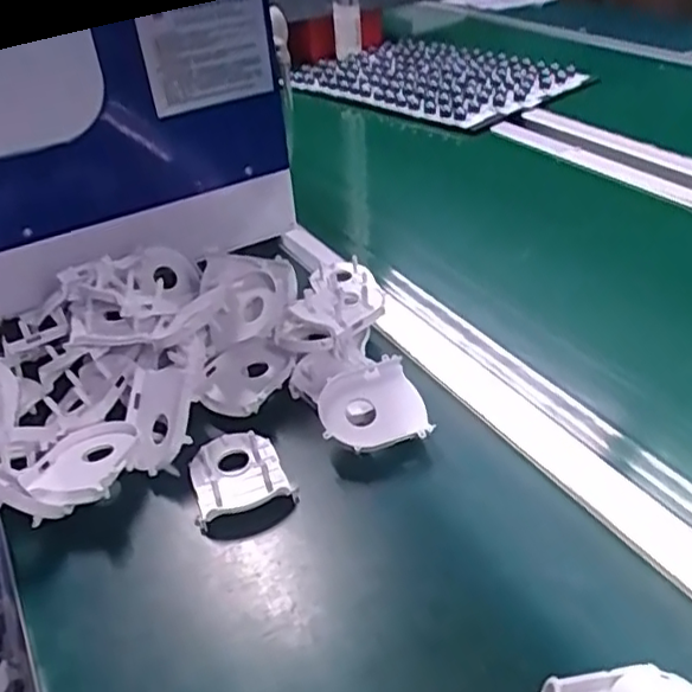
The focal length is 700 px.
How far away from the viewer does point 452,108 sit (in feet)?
3.35

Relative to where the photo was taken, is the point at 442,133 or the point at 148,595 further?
the point at 442,133

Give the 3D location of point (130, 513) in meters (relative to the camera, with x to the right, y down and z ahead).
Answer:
(-0.155, 0.121, 0.503)

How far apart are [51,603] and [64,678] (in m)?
0.05

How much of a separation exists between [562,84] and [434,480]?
0.84 m

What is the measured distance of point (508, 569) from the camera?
0.44 metres

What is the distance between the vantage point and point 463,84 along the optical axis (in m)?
1.10

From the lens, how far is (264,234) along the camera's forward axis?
74.4 centimetres

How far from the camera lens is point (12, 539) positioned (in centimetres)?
46.9

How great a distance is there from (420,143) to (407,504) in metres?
0.81

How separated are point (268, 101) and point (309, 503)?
377 mm

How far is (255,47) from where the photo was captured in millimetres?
603

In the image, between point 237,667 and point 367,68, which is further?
point 367,68

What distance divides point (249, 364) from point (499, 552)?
0.26 m

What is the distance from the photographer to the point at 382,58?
120.6 centimetres

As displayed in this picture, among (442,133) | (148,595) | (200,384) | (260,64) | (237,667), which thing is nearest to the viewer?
(237,667)

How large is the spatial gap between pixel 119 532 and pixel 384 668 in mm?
213

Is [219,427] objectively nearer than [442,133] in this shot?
Yes

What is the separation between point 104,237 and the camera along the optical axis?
2.079 feet

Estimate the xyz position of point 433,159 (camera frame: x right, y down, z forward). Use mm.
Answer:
(136, -291, 1090)

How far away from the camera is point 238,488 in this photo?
498 millimetres

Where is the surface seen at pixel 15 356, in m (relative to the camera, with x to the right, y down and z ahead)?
(-0.275, 0.008, 0.581)

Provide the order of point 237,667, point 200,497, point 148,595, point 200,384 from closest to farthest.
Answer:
point 237,667 < point 148,595 < point 200,497 < point 200,384
